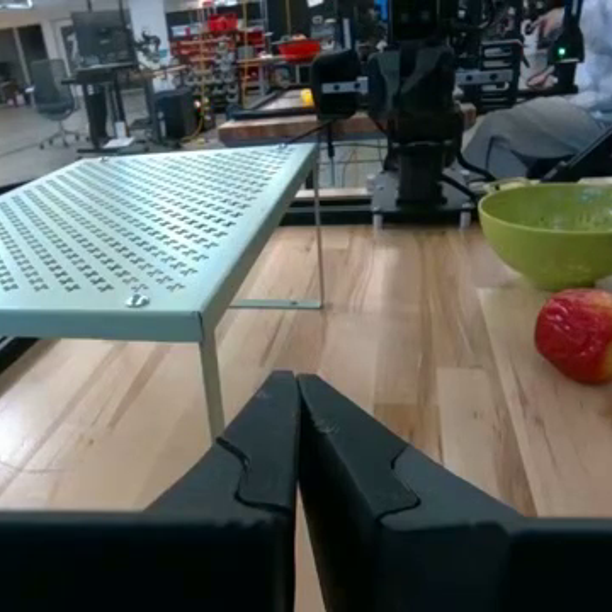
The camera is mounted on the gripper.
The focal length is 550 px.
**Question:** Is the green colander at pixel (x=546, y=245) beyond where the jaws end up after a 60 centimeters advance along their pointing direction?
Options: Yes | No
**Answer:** No

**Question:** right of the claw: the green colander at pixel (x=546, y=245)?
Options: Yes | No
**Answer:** Yes

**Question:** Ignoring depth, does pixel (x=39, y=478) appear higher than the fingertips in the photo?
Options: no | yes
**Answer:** no

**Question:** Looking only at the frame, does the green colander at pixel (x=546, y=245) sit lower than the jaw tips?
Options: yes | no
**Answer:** no

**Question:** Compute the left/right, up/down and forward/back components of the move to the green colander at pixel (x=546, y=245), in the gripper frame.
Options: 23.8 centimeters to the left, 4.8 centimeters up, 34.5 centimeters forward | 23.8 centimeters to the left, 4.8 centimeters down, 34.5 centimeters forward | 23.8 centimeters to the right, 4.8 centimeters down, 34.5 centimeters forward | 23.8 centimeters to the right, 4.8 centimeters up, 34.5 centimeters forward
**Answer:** 23.8 centimeters to the right, 4.8 centimeters down, 34.5 centimeters forward

